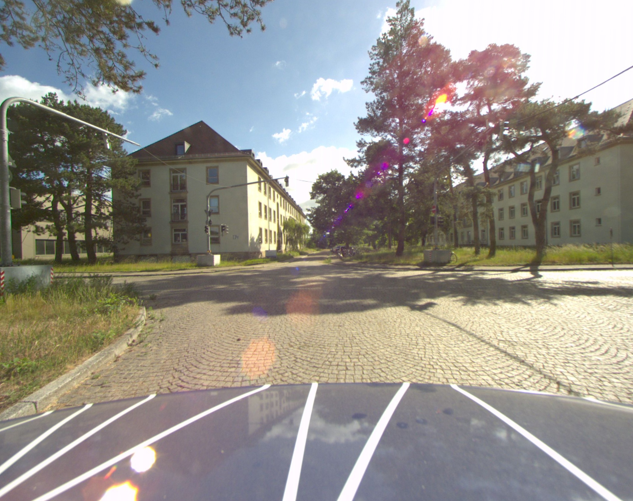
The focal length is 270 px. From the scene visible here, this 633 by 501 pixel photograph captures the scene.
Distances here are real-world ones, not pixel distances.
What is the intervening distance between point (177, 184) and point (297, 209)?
4019cm

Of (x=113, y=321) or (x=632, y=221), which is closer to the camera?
(x=113, y=321)

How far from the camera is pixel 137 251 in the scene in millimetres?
32259

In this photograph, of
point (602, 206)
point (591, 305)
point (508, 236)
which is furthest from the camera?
point (508, 236)

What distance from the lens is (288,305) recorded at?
7.74 meters

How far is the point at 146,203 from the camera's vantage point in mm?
35682

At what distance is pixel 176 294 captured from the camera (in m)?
10.1

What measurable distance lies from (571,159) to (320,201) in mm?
32843

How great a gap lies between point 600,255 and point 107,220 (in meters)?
39.9

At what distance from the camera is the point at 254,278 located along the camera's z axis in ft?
46.9

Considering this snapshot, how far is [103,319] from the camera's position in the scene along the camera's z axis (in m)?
5.57

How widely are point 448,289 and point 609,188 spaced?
34777 mm

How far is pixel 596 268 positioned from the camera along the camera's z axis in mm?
15536

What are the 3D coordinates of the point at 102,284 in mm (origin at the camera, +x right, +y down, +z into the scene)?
(-7034, 1098, 8813)

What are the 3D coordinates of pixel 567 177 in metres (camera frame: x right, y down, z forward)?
(32.32, -9.36, 34.92)

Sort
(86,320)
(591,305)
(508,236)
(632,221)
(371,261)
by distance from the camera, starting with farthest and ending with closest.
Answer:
1. (508,236)
2. (632,221)
3. (371,261)
4. (591,305)
5. (86,320)

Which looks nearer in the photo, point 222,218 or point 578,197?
point 222,218

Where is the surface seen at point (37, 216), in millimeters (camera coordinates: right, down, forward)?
(-23248, -2864, 22348)

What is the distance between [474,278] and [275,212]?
36.9 meters

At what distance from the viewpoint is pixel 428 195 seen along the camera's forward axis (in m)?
21.3

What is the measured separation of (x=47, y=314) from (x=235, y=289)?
18.6ft

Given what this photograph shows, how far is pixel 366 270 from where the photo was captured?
18341 mm

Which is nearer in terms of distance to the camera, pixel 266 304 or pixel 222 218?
pixel 266 304
